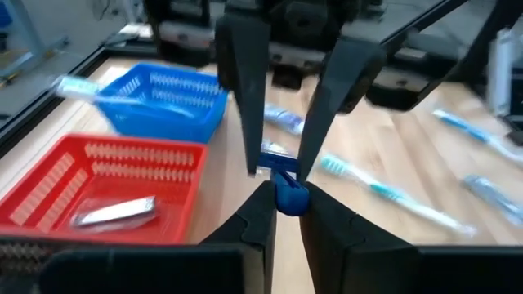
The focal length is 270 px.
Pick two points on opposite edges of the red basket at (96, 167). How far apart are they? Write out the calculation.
True span ≈ 15.3 cm
Edges: (17, 184), (195, 194)
Span in the image = √((195 - 17)² + (194 - 184)²) = 178 px
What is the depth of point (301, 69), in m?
0.17
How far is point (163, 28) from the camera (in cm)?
15.8
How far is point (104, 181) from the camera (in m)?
0.29
